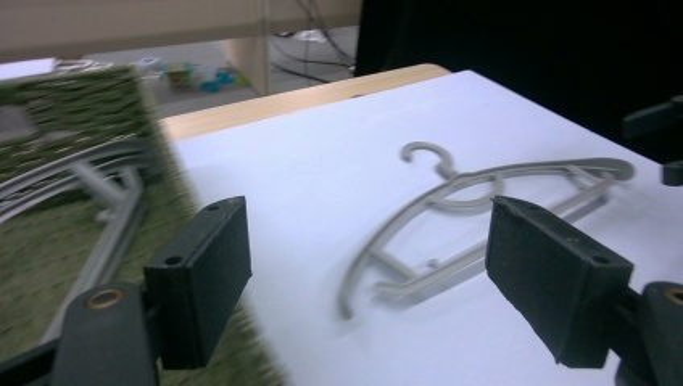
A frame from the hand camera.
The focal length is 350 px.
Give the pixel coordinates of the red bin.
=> can't see any red bin
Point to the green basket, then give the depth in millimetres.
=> column 97, row 103, 311 mm
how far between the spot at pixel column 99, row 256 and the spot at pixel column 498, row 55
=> 1210 mm
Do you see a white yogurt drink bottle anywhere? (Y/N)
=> N
